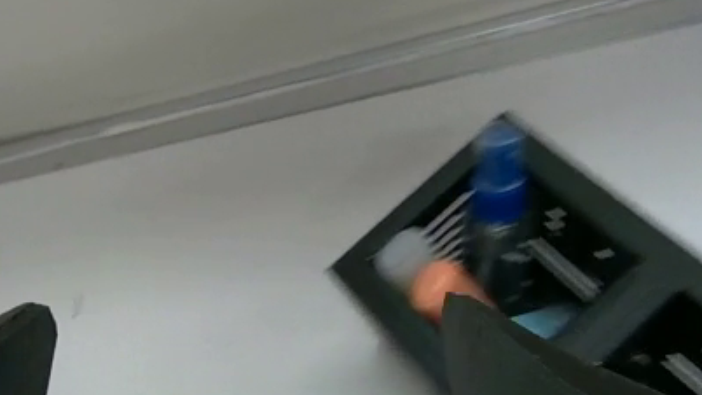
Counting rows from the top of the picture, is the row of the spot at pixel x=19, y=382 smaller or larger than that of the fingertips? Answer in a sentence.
The row number is larger for the spot at pixel x=19, y=382.
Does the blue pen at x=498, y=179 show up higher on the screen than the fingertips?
Yes.
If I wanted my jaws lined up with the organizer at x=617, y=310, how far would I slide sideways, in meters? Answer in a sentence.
It comes to 0.135 m to the right.
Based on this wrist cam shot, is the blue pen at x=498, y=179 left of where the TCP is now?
no
